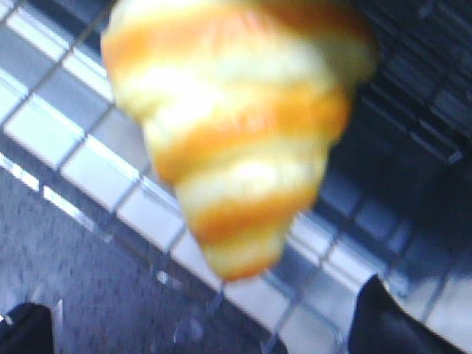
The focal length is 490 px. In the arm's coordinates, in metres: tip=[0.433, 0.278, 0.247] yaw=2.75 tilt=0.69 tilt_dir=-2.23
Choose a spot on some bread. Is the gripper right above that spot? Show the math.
Bread: pixel (237, 69)
Where the gripper would land: (147, 344)
Gap right in the image ≈ 0.011 m
Gap up in the image ≈ 0.073 m
Image right, in the arm's axes = (cos(yaw), sin(yaw)) = (cos(2.75), sin(2.75)) = (-0.924, 0.382)
Image up, in the arm's axes = (-sin(yaw), cos(yaw)) = (-0.382, -0.924)
Move = gap right * image right + gap up * image up = 0.011 * (-0.924, 0.382) + 0.073 * (-0.382, -0.924) = (-0.038, -0.063) m
New position = tip + move = (0.433, 0.278) + (-0.038, -0.063) = (0.395, 0.215) m
Distance to move = sqrt((-0.038)^2 + (-0.063)^2) = 0.074 m
Lined up (within 0.02 m)? 0.074 >= 0.02, so no
